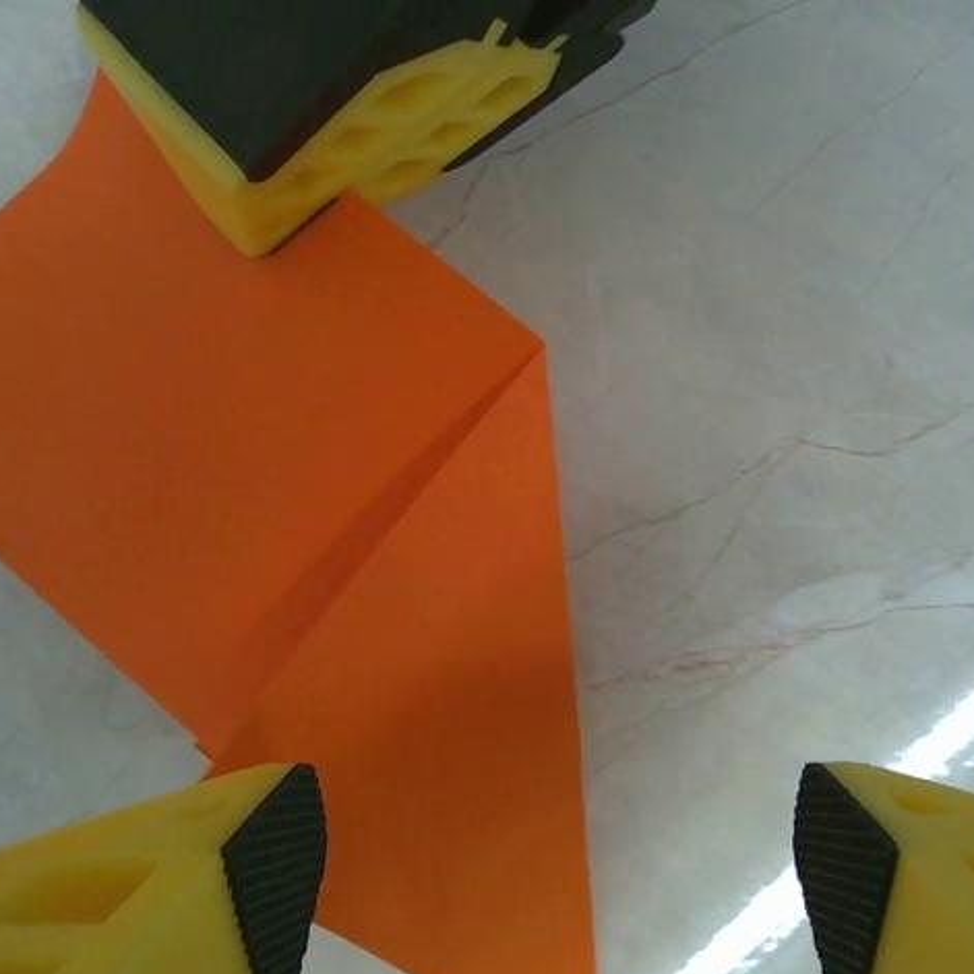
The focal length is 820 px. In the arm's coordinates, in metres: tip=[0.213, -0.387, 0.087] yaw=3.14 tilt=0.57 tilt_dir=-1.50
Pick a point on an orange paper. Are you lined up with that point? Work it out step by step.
Orange paper: pixel (315, 476)
Spot straight below the gripper: (571, 720)
Offset right in the image ≈ -0.045 m
Offset up in the image ≈ 0.046 m
Image right, in the arm's axes = (cos(yaw), sin(yaw)) = (cos(3.14), sin(3.14)) = (-1.000, 0.002)
Image up, in the arm's axes = (-sin(yaw), cos(yaw)) = (-0.002, -1.000)
Move = offset right × image right + offset up × image up = -0.045 × (-1.000, 0.002) + 0.046 × (-0.002, -1.000) = (0.045, -0.046) m
New position = tip + move = (0.213, -0.387) + (0.045, -0.046) = (0.258, -0.433) m
Length of the move = √(0.045² + (-0.046)²) = 0.064 m
Lined up (within 0.02 m)? 0.064 ≥ 0.02, so no
